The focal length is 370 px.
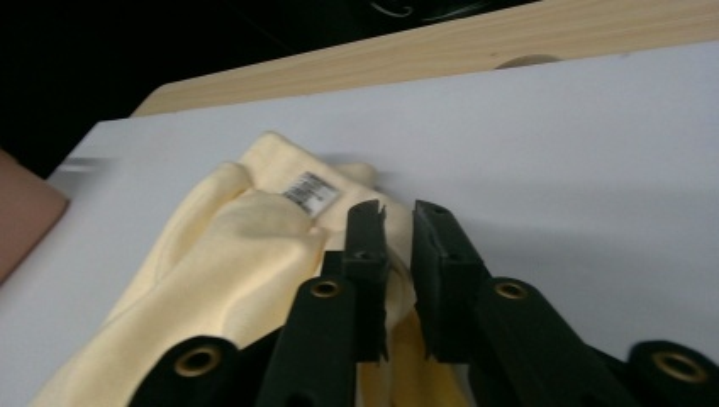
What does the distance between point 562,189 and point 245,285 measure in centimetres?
12.1

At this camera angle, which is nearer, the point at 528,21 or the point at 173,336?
the point at 173,336

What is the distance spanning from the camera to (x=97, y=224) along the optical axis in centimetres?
32.5

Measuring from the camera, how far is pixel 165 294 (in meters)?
0.090

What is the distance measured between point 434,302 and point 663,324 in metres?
0.077

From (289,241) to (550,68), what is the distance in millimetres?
163

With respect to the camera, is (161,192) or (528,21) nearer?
(528,21)

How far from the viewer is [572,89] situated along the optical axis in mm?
168

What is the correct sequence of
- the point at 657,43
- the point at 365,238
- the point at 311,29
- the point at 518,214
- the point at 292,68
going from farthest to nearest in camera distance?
the point at 311,29, the point at 292,68, the point at 657,43, the point at 518,214, the point at 365,238

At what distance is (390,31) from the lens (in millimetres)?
1393

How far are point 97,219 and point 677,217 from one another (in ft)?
1.318

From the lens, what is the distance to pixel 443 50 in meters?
0.274

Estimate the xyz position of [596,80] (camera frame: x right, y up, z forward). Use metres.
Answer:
(0.107, 0.055, 0.165)

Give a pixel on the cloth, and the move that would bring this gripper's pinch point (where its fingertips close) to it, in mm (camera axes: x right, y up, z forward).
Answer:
(236, 255), offset (-40, -6, -20)

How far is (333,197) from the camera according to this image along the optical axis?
124mm

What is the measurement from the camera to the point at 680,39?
0.182 metres

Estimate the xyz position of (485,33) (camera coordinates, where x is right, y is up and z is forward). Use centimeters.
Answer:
(9.0, 12.1, 26.1)

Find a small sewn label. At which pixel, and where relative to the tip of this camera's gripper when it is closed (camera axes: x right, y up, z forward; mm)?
[311,192], offset (-26, 10, 19)

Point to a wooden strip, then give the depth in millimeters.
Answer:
(509, 43), 242 millimeters

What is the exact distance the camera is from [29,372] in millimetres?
239
